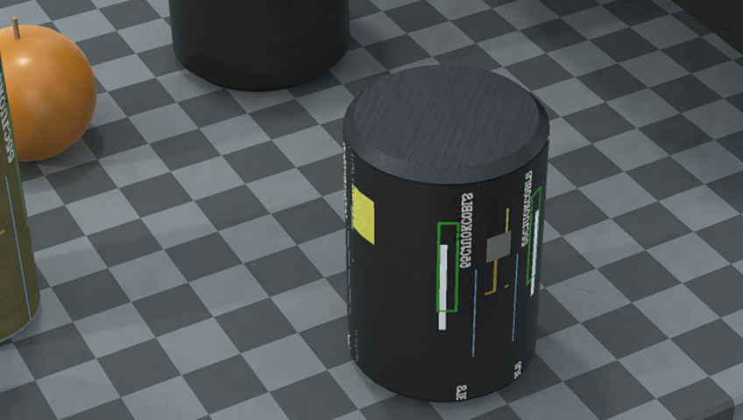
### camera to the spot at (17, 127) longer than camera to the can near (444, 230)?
yes

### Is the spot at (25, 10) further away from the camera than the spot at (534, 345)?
yes

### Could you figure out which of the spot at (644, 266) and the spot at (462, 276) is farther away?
The spot at (644, 266) is the farther one.

